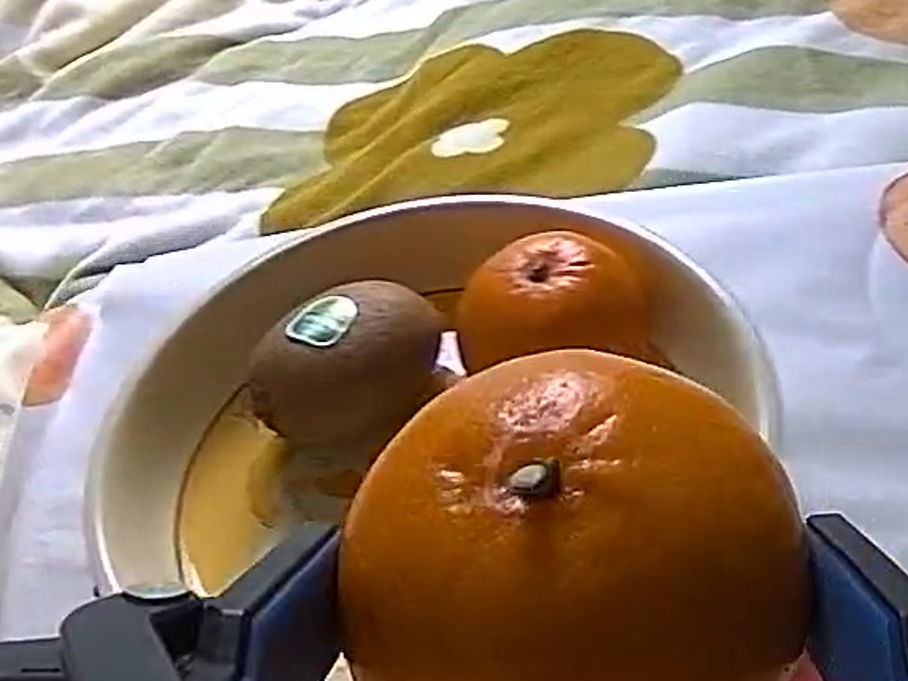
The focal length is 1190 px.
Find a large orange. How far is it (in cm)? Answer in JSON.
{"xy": [574, 589], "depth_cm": 12.1}
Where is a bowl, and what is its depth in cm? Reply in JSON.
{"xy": [740, 360], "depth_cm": 33.2}
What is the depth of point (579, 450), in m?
0.129
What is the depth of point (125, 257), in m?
0.765
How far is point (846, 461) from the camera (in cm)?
34.0
